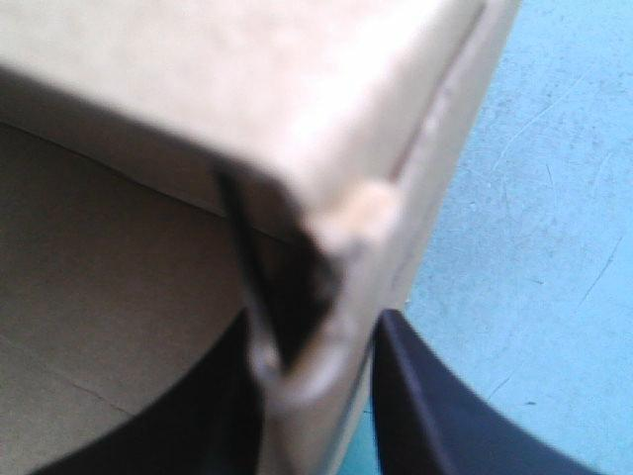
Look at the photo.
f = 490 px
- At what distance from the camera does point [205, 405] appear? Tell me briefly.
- Approximately 7.7 centimeters.
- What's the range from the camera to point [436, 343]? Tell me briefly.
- Roughly 22.0 centimeters from the viewpoint.
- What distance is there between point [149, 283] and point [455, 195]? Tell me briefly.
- Looks like 15.9 centimeters.
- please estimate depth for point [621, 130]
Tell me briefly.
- It's about 27.7 centimeters away.
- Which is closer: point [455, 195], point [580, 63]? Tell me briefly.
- The closer one is point [455, 195].
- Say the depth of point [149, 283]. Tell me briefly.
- Around 22.2 centimeters.
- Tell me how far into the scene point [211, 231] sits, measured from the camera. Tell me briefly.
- Maybe 23.5 centimeters.
